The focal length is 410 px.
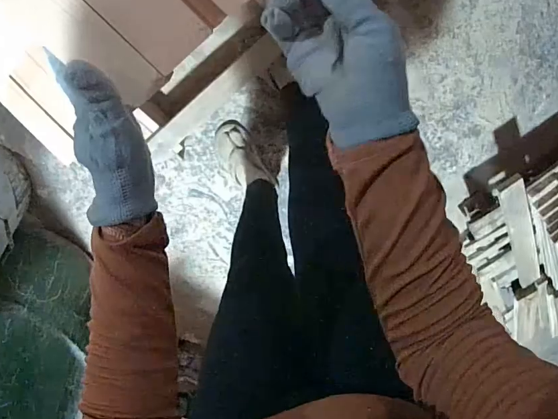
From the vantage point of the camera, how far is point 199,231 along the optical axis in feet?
3.934

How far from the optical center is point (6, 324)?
2.777 ft

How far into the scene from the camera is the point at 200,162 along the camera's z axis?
3.435ft

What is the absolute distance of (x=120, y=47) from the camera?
241 mm

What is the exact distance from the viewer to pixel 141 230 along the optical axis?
0.270m

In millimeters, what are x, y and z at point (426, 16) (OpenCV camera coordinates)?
(352, -441, 840)

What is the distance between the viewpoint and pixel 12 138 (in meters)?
0.947

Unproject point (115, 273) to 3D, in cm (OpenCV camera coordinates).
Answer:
(-11.4, 4.6, 27.0)

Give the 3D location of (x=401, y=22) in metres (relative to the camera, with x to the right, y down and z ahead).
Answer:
(0.287, -0.418, 0.838)

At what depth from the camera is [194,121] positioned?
0.874 meters

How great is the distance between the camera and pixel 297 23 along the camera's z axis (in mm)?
254

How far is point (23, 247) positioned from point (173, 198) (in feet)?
1.525

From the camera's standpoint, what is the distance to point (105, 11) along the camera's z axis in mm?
223
